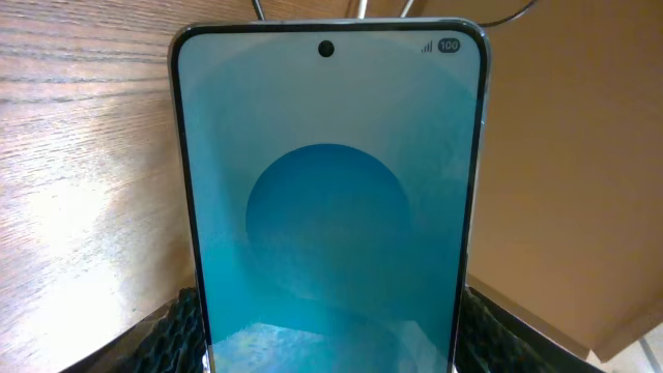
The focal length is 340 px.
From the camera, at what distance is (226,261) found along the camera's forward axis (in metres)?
0.088

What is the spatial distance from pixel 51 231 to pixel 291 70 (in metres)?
0.208

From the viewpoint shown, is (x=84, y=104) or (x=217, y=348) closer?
(x=217, y=348)

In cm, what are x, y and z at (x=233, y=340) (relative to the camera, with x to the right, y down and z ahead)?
(-2.8, 4.3, 9.4)

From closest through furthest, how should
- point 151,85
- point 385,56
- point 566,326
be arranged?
1. point 385,56
2. point 151,85
3. point 566,326

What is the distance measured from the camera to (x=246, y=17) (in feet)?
0.831

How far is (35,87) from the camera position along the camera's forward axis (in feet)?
0.504

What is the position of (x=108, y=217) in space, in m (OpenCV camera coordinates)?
(-0.158, 0.021, 0.235)

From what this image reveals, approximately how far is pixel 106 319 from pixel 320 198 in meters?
0.312

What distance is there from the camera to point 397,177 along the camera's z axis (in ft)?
0.268

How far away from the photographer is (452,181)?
8.1 centimetres

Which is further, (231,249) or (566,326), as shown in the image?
(566,326)

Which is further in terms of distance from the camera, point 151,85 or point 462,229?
point 151,85

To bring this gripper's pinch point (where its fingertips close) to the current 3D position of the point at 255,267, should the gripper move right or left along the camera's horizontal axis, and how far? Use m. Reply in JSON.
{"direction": "left", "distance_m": 0.019}

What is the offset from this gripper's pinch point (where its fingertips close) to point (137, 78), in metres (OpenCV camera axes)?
(-0.115, -0.098, 0.103)

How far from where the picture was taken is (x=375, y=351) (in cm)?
9.4

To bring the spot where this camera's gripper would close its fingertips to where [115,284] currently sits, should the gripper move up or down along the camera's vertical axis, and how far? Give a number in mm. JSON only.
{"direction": "down", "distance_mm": 48}

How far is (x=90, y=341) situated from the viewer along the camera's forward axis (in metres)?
0.293

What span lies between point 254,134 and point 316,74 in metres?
0.020

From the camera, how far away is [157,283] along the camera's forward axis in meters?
0.343

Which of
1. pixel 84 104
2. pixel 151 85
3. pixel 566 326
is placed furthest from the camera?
pixel 566 326

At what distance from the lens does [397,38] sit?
0.074m

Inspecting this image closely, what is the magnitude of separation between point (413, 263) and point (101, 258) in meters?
0.256

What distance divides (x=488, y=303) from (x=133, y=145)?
8.98 inches

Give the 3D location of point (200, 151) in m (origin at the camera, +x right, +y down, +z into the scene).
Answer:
(-0.032, -0.009, 0.081)

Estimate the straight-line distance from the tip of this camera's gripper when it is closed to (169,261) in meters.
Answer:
0.300

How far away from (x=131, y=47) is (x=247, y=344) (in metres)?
0.174
